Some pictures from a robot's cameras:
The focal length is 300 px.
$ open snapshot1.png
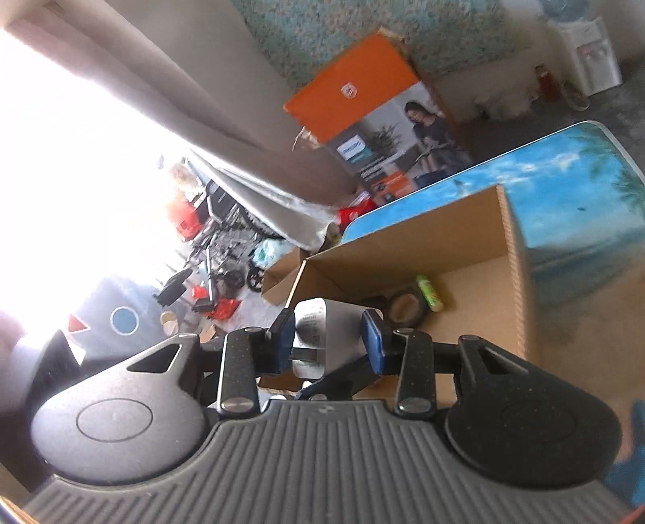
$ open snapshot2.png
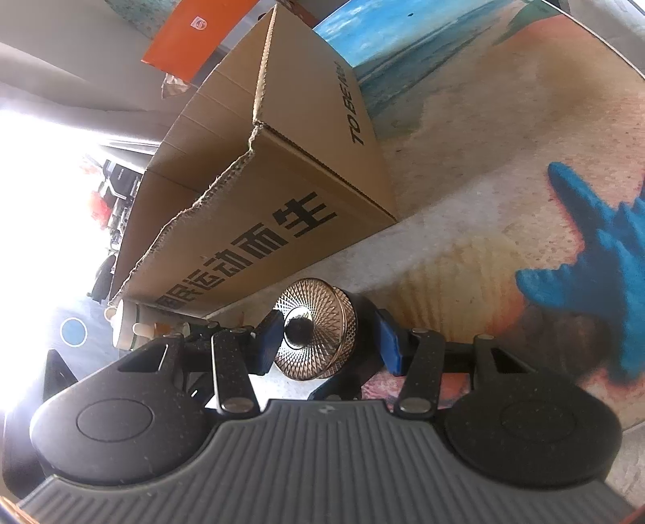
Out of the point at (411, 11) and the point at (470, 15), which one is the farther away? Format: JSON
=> {"estimate": "point at (411, 11)"}
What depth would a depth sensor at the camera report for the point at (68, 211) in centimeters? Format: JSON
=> {"estimate_cm": 174.5}
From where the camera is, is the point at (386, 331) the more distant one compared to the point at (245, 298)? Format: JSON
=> {"estimate": false}
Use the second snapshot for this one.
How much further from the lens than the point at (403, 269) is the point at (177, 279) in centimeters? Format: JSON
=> {"estimate_cm": 5.3}
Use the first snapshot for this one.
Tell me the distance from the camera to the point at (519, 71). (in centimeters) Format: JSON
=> {"estimate_cm": 114.4}
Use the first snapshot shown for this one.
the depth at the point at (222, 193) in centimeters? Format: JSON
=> {"estimate_cm": 182.6}
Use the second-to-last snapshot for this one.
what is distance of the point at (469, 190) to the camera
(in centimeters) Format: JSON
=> {"estimate_cm": 48.8}
